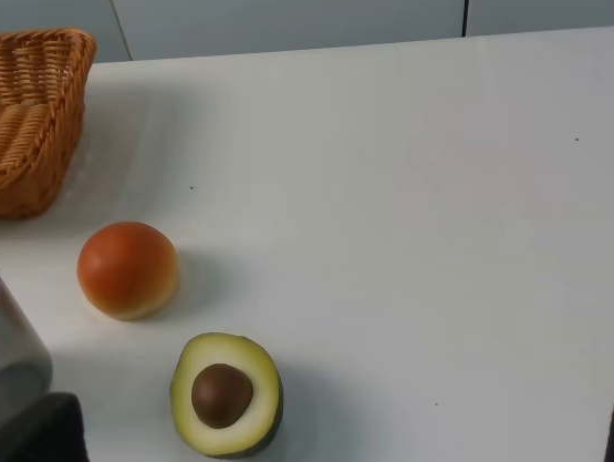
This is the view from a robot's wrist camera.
Q1. Check whether the surface at (60, 332) lies at a greater depth than the surface at (309, 65).
A1. Nope.

Q2. I want the one farther from the camera, the surface at (564, 420) or the surface at (73, 212).
A2. surface at (73, 212)

Q3. Tell me how far into the scene the surface at (231, 131) sits, measured from the camera. Answer in cm.
A3. 58.7

Q4. From where this photo was taken, how far away is the surface at (259, 88) in cm?
A4. 62.9

Q5. Tell me the distance between the camera and the surface at (520, 458). Answer in cm.
A5. 37.2

Q6. Compute the norm of the vector from the surface at (520, 458) to the surface at (259, 88). Answer in cm.
A6. 39.9

